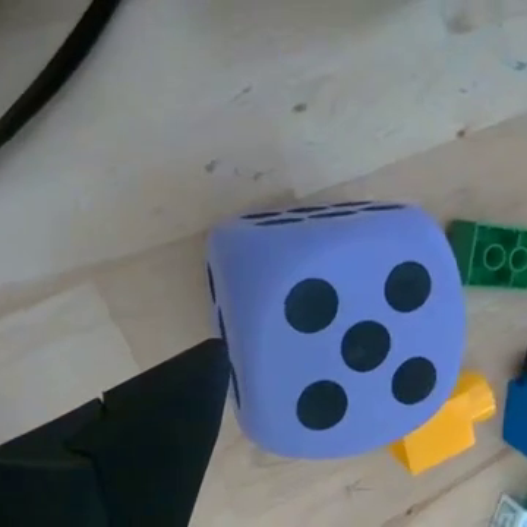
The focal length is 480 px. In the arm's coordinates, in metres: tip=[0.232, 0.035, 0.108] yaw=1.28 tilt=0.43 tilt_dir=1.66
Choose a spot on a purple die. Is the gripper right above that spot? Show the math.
Purple die: pixel (343, 330)
Going straight down, the gripper lands at: (320, 312)
Gap right in the picture ≈ 0.007 m
Gap up in the picture ≈ -0.006 m
Picture right, in the arm's axes = (cos(yaw), sin(yaw)) = (cos(1.28), sin(1.28)) = (0.287, 0.958)
Picture up, in the arm's axes = (-sin(yaw), cos(yaw)) = (-0.958, 0.287)
Move = gap right * picture right + gap up * picture up = 0.007 * (0.287, 0.958) + (-0.006) * (-0.958, 0.287) = (0.008, 0.005) m
Goal = tip + move = (0.232, 0.035) + (0.008, 0.005) = (0.240, 0.040) m
Distance to move = sqrt(0.008^2 + 0.005^2) = 0.009 m
Lined up (within 0.02 m)? 0.009 < 0.02, so yes
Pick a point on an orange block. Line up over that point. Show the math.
Orange block: pixel (447, 425)
Going straight down, the gripper lands at: (320, 312)
Gap right in the picture ≈ 0.082 m
Gap up in the picture ≈ -0.078 m
Picture right, in the arm's axes = (cos(yaw), sin(yaw)) = (cos(1.28), sin(1.28)) = (0.287, 0.958)
Picture up, in the arm's axes = (-sin(yaw), cos(yaw)) = (-0.958, 0.287)
Move = gap right * picture right + gap up * picture up = 0.082 * (0.287, 0.958) + (-0.078) * (-0.958, 0.287) = (0.098, 0.056) m
Goal = tip + move = (0.232, 0.035) + (0.098, 0.056) = (0.330, 0.091) m
Distance to move = sqrt(0.098^2 + 0.056^2) = 0.113 m
Lined up already (within 0.02 m)? 0.113 >= 0.02, so no
